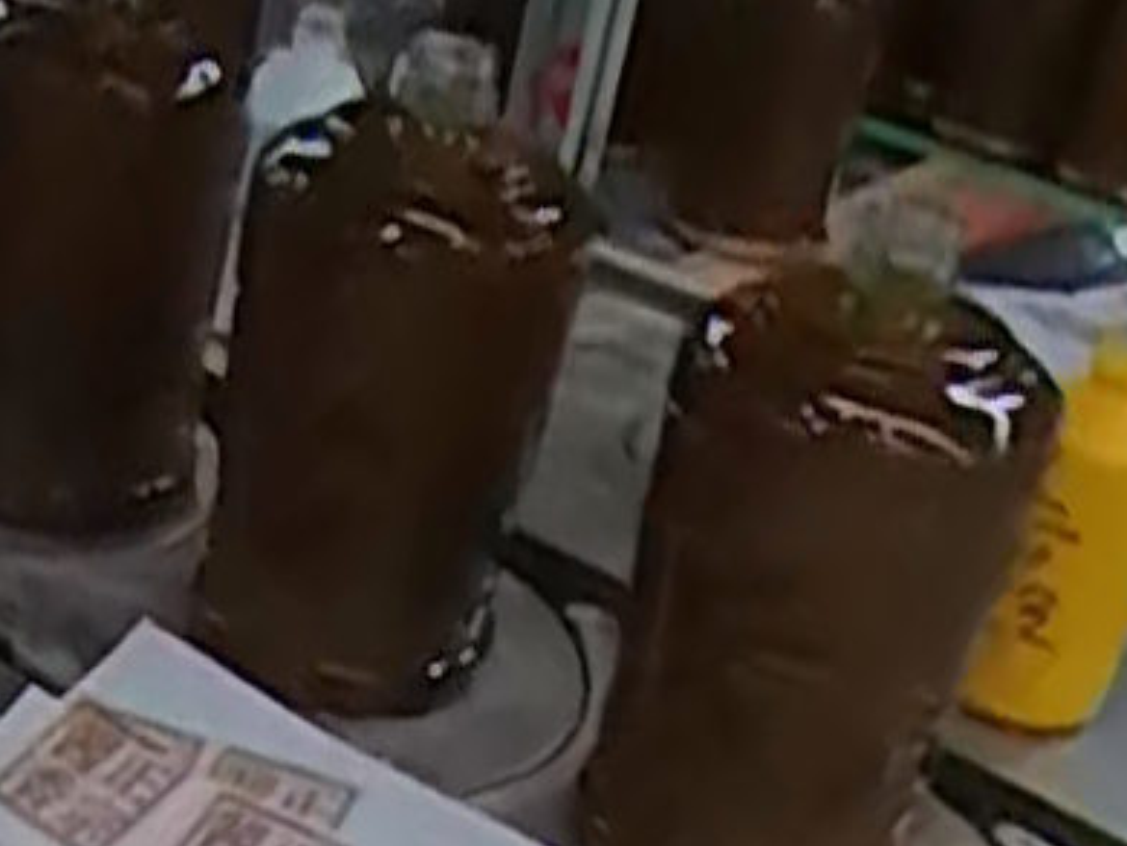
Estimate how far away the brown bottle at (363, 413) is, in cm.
60.2
